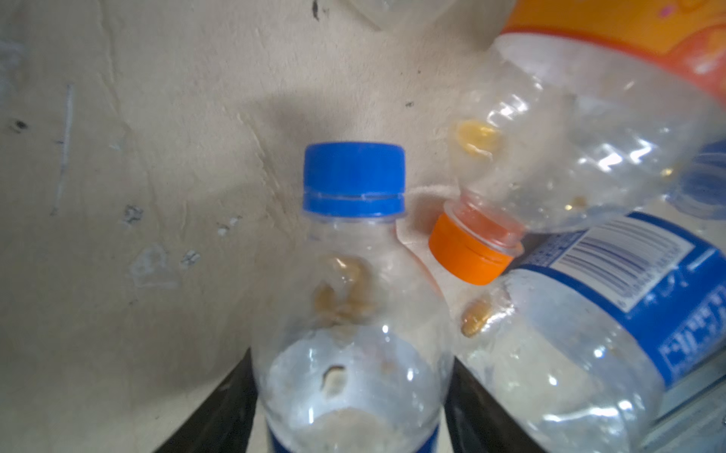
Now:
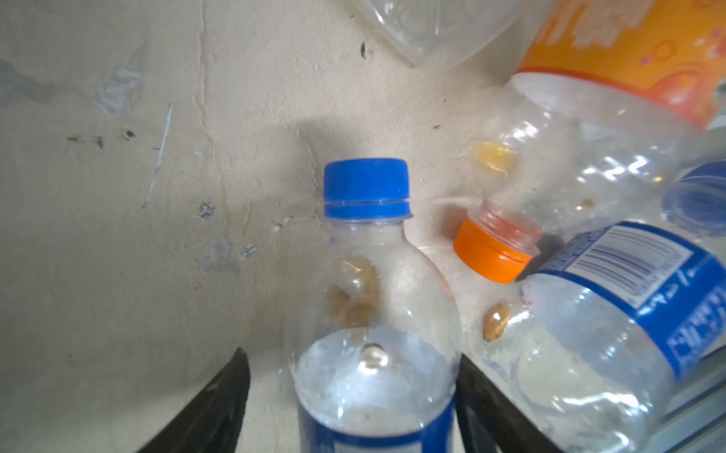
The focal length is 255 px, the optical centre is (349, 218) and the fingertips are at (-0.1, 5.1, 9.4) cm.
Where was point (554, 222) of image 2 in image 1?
[539, 220]
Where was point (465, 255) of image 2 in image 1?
[440, 254]
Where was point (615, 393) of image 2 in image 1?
[598, 407]
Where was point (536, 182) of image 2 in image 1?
[518, 175]
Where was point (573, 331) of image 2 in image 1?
[556, 336]
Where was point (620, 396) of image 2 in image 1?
[603, 409]
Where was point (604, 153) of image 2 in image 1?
[602, 139]
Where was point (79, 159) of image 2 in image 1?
out of view
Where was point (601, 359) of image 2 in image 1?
[585, 369]
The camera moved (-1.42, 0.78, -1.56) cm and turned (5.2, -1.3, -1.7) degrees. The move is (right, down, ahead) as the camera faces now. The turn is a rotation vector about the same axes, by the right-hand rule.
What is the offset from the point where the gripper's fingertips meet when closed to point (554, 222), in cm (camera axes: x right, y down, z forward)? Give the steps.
Same point in image 1: (539, 220)
Lens distortion: small
With the camera's turn undone = (539, 220) rotated by (-5.2, 1.3, 1.7) degrees = (549, 249)
Disparity in y = 249 - 222 = 27 px
Pixels from centre = 249 - 218 = 31 px
Depth = (focal length · move down - pixels from centre · move ahead) / disparity = (255 · 0.78 - 31 · (-1.56)) / 27 = (198.9 - (-48.36)) / 27 = 247.26 / 27 = 9.2 cm
Right of the camera = (x - centre x) · depth / focal length = (554 - 349) · 9.2 / 255 = 7.4 cm
Down from the camera = (y - centre y) · depth / focal length = (222 - 218) · 9.2 / 255 = 0.1 cm
From the fingertips = (right, down, depth) - fingertips = (7.4, 0.1, 9.2) - (-0.1, 5.1, 9.4) = (7.5, -5.0, -0.2) cm
Would the fingertips close on that exact spot? no
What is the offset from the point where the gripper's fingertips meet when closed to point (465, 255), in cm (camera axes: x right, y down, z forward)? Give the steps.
Same point in image 1: (440, 254)
Lens distortion: small
With the camera's turn undone = (440, 254) rotated by (-5.2, 1.3, 1.7) degrees = (447, 281)
Disparity in y = 281 - 255 = 26 px
Pixels from centre = 281 - 218 = 63 px
Depth = (focal length · move down - pixels from centre · move ahead) / disparity = (255 · 0.78 - 63 · (-1.56)) / 26 = (198.9 - (-98.28)) / 26 = 297.18 / 26 = 11.4 cm
Right of the camera ≈ 5.2 cm
Down from the camera ≈ 1.5 cm
From the fingertips = (right, down, depth) - fingertips = (5.2, 1.5, 11.4) - (-0.1, 5.1, 9.4) = (5.3, -3.6, 2.0) cm
Would the fingertips close on that exact spot? no
